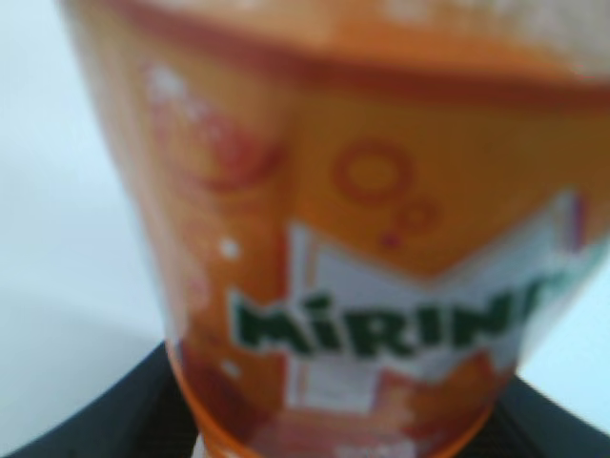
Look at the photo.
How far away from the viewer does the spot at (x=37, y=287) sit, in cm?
The camera is 19cm from the spot at (x=37, y=287).
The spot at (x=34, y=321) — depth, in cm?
It's 18cm away.
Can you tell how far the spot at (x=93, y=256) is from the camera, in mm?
Maybe 203mm.
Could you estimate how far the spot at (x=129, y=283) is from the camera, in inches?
Somewhere near 8in.
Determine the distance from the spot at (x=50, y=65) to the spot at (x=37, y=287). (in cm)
I'd say 17cm.
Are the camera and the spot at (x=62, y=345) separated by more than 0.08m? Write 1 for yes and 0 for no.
1
